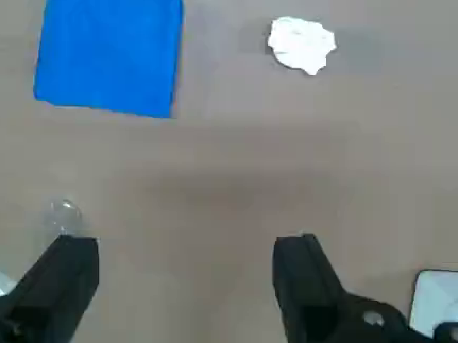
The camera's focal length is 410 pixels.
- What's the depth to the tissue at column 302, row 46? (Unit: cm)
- Approximately 54.7 cm.
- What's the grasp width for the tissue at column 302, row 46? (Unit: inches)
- Approximately 3.3 in.
